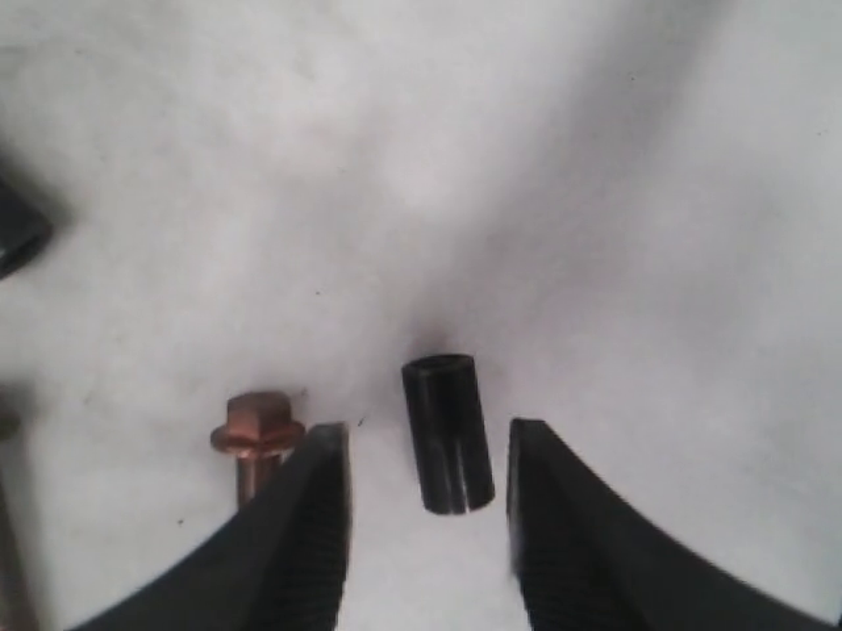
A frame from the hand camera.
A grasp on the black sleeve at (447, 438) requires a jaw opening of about 0.016 meters.
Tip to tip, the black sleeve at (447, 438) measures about 0.035 meters.
